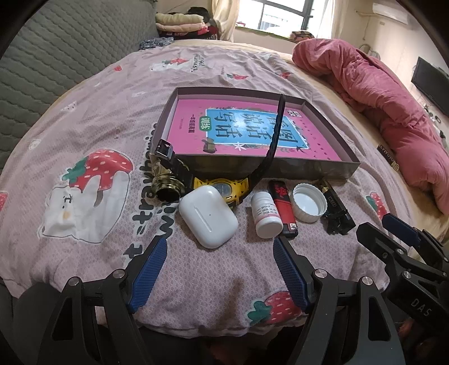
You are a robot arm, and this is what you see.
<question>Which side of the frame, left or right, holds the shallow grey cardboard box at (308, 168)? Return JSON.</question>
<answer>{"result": "right"}</answer>
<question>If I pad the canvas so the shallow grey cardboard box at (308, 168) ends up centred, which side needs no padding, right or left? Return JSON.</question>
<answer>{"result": "left"}</answer>
